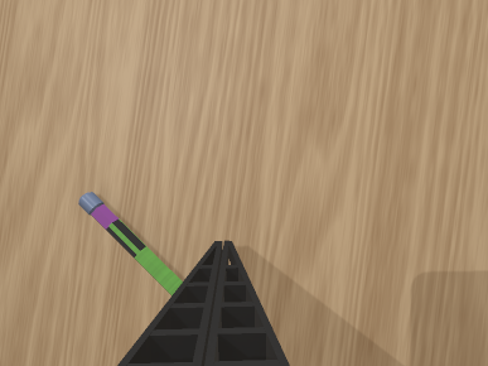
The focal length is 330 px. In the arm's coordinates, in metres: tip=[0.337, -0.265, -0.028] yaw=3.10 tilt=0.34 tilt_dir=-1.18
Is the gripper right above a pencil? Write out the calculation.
Pencil: at (130, 242)
Spot straight below the gripper: (229, 242)
Offset right in the picture ≈ -0.041 m
Offset up in the picture ≈ 0.001 m
Picture right, in the arm's axes = (cos(yaw), sin(yaw)) = (cos(3.10), sin(3.10)) = (-0.999, 0.042)
Picture up, in the arm's axes = (-sin(yaw), cos(yaw)) = (-0.042, -0.999)
Move = offset right × picture right + offset up × picture up = -0.041 × (-0.999, 0.042) + 0.001 × (-0.042, -0.999) = (0.041, -0.003) m
New position = tip + move = (0.337, -0.265) + (0.041, -0.003) = (0.378, -0.268) m
Distance to move = √(0.041² + (-0.003)²) = 0.041 m
Lined up (within 0.02 m)? 0.041 ≥ 0.02, so no
